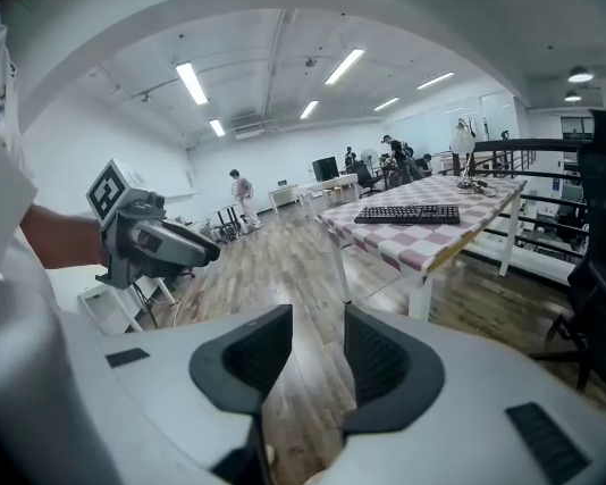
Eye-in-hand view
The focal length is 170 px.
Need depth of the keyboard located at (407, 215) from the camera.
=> 62.0 centimeters
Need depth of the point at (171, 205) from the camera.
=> 386.2 centimeters
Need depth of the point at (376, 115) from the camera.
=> 586.2 centimeters
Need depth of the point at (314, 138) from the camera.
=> 585.6 centimeters
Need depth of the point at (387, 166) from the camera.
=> 431.3 centimeters
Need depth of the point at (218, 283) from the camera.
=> 238.9 centimeters
